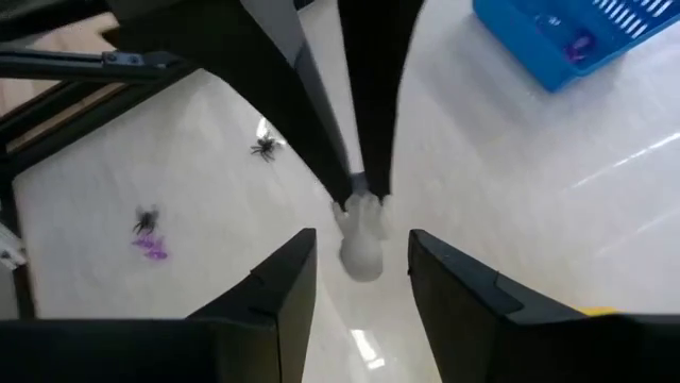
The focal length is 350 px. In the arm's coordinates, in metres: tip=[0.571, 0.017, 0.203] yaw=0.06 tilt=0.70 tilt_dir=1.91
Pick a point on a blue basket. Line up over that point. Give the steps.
Blue basket: pixel (534, 44)
Spot straight below the gripper: (402, 281)
Offset right in the picture ≈ 0.120 m
Offset up in the picture ≈ 0.186 m
Picture right, in the arm's axes = (cos(yaw), sin(yaw)) = (cos(0.06), sin(0.06)) = (0.998, 0.060)
Picture up, in the arm's axes = (-sin(yaw), cos(yaw)) = (-0.060, 0.998)
Move = offset right × picture right + offset up × picture up = 0.120 × (0.998, 0.060) + 0.186 × (-0.060, 0.998) = (0.109, 0.193) m
Goal = tip + move = (0.571, 0.017) + (0.109, 0.193) = (0.680, 0.210) m
Distance to move = √(0.109² + 0.193²) = 0.222 m
Lined up already (within 0.02 m)? 0.222 ≥ 0.02, so no
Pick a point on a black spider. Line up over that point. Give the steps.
Black spider: pixel (147, 217)
Spot straight below the gripper: (402, 281)
Offset right in the picture ≈ -0.250 m
Offset up in the picture ≈ 0.063 m
Picture right, in the arm's axes = (cos(yaw), sin(yaw)) = (cos(0.06), sin(0.06)) = (0.998, 0.060)
Picture up, in the arm's axes = (-sin(yaw), cos(yaw)) = (-0.060, 0.998)
Move = offset right × picture right + offset up × picture up = -0.250 × (0.998, 0.060) + 0.063 × (-0.060, 0.998) = (-0.253, 0.048) m
Goal = tip + move = (0.571, 0.017) + (-0.253, 0.048) = (0.318, 0.065) m
Distance to move = √((-0.253)² + 0.048²) = 0.258 m
Lined up already (within 0.02 m)? 0.258 ≥ 0.02, so no
